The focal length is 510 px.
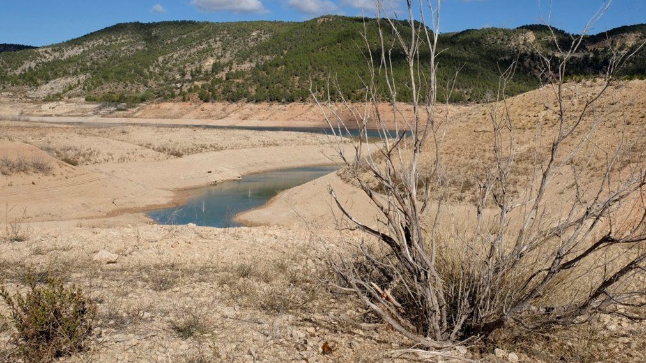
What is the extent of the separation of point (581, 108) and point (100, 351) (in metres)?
15.9

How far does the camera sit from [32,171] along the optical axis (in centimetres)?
1856

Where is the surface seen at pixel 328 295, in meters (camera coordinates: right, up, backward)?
(0.05, -1.03, -4.65)

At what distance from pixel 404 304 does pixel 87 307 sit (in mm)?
2457

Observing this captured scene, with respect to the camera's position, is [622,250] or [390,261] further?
[622,250]

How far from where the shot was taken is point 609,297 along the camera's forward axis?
329cm

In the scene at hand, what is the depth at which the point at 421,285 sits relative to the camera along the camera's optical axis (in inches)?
146

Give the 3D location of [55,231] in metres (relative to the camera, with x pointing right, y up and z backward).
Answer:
(-4.43, -0.82, -8.68)

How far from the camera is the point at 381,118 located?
11.3ft

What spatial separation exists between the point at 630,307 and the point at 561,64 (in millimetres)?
2390

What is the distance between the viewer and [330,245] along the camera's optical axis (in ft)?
24.1

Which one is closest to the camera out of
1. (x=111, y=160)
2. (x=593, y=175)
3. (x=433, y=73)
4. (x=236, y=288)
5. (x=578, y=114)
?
(x=433, y=73)

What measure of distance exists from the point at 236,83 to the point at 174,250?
67.8m

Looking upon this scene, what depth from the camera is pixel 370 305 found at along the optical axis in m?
3.52

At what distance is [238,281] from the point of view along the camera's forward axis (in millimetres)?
5149

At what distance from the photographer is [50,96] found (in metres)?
74.7

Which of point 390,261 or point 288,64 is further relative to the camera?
point 288,64

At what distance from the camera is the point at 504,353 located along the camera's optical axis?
3492 millimetres

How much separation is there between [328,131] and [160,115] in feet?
80.7

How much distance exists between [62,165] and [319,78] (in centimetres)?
4299

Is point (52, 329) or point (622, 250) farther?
point (622, 250)

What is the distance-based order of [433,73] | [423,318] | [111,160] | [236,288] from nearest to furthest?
[433,73]
[423,318]
[236,288]
[111,160]

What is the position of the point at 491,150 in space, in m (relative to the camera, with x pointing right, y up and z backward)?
(5.21, 0.95, -15.74)
